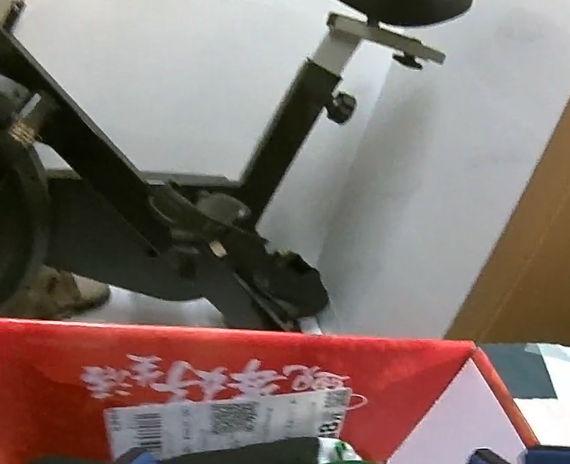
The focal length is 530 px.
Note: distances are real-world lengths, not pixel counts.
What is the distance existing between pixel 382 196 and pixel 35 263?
69.5 centimetres

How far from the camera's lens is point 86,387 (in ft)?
0.745

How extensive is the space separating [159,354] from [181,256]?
65.8 cm

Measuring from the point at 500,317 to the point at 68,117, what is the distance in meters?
0.709

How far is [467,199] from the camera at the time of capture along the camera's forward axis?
2.701 feet

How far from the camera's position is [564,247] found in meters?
0.671

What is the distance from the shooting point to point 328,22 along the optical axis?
0.790 meters

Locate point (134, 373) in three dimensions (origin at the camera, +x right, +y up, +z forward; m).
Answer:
(-0.070, -0.063, 0.231)

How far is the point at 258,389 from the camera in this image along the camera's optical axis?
0.838ft

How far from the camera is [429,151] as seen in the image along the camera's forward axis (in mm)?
948

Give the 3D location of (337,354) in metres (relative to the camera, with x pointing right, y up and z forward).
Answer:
(0.026, -0.061, 0.257)

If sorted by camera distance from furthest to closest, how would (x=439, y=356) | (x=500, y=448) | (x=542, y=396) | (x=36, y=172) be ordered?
(x=36, y=172), (x=542, y=396), (x=439, y=356), (x=500, y=448)

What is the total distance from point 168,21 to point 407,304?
2.340 feet

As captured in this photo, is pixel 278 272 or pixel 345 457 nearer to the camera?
pixel 345 457

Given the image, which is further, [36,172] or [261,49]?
[261,49]

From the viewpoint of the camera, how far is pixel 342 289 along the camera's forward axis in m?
1.216

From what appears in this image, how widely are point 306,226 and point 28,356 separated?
3.678 feet

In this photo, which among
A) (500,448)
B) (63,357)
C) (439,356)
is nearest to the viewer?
(63,357)

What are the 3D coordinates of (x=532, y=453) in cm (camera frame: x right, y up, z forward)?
(11.3, -9.7, 20.6)

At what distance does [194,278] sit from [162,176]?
0.599 ft

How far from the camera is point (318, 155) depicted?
1216 mm

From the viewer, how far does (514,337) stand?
0.750m

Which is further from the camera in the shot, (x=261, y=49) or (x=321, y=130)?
(x=321, y=130)
